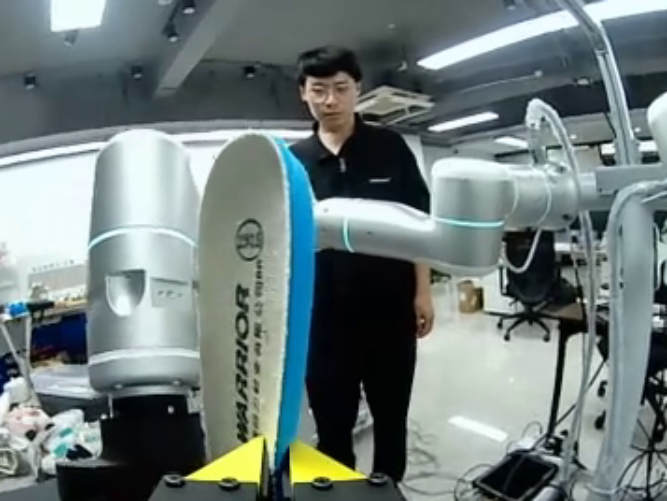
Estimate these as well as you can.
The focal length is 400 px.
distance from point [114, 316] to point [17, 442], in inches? 49.6 in
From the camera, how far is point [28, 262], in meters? 3.570 m
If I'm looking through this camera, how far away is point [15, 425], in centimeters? 98.2 cm
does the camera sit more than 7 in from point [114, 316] yes
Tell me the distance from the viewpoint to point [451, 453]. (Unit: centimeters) 176.6 cm
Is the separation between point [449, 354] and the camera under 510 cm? yes
